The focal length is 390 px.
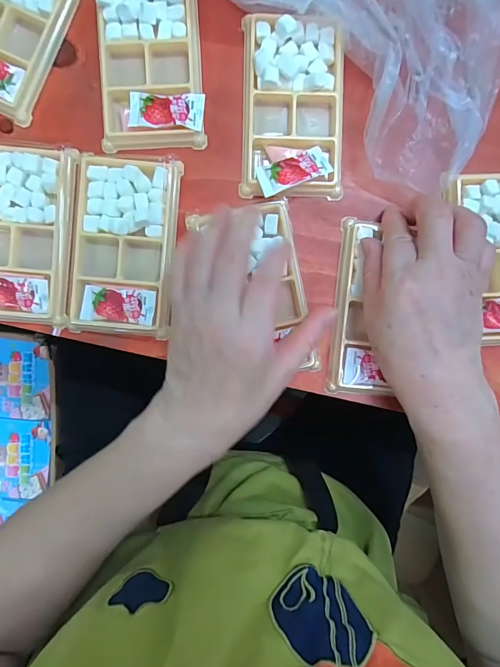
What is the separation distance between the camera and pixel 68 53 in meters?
0.307

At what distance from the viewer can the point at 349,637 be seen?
22.7cm

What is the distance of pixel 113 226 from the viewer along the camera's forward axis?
0.977 ft

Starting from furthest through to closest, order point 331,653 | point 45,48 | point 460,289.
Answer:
point 45,48, point 460,289, point 331,653

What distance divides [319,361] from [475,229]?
14.2 cm

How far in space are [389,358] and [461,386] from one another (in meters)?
0.047

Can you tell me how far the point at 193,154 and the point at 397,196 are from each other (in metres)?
0.167

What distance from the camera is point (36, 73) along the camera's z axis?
0.989 ft

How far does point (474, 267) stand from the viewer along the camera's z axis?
0.849ft

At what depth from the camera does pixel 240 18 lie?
303 millimetres

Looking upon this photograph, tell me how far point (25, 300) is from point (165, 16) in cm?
24.1

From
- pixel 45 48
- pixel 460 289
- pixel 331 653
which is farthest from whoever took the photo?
pixel 45 48

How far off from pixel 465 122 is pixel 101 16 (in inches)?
11.24

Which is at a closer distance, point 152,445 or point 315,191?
point 152,445

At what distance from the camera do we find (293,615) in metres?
0.236

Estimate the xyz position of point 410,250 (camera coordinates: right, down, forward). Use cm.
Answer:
(10.9, -5.6, 26.5)

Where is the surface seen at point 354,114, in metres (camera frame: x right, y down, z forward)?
(0.084, -0.176, 0.312)

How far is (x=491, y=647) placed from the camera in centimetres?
26.2

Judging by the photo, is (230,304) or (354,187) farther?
(354,187)

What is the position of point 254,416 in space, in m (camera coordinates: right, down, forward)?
(0.003, 0.056, 0.266)

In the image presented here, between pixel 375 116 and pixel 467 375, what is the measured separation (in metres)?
0.191

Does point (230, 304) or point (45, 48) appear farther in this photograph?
point (45, 48)

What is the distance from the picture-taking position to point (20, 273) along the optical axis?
302 mm
